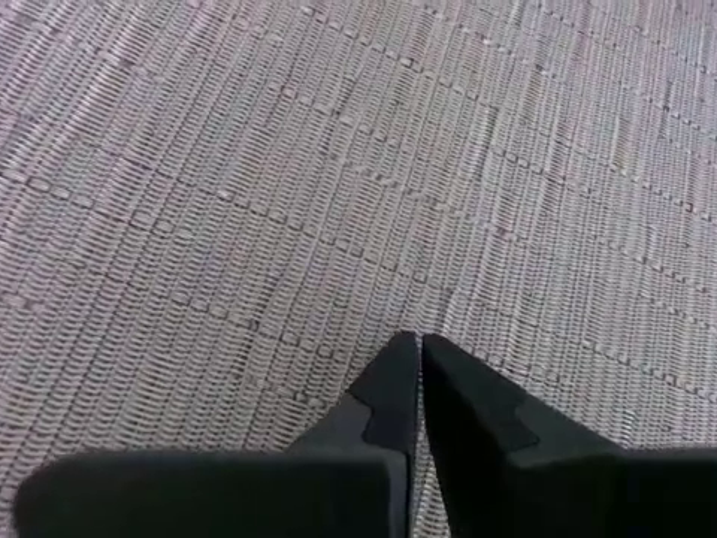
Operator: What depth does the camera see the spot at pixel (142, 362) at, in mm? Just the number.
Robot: 105
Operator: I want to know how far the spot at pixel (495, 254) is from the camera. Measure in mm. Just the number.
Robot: 133
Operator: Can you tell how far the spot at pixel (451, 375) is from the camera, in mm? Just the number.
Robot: 81
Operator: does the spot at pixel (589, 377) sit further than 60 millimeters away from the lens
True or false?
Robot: True.
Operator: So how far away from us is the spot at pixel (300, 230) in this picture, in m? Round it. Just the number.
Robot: 0.12
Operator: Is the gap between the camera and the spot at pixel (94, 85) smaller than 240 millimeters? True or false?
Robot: True.
